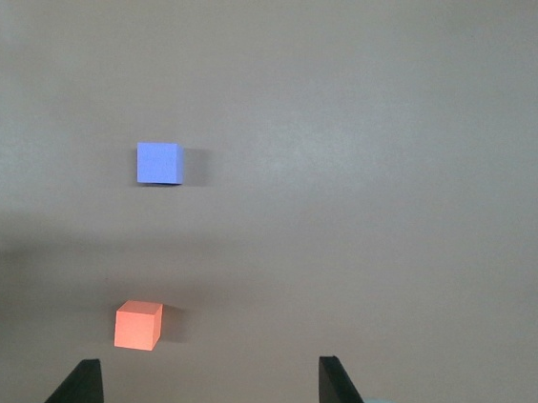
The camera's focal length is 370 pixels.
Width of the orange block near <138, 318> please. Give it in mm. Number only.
74
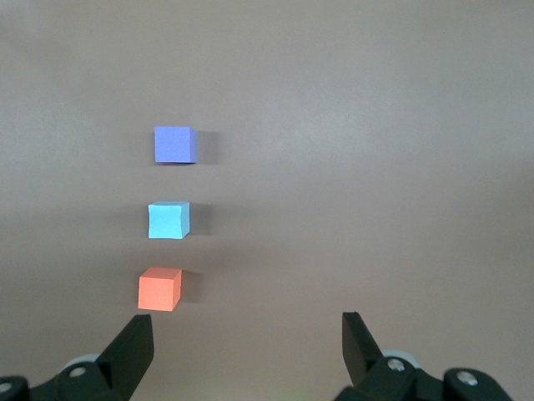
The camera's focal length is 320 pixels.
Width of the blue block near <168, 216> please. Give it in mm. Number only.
68
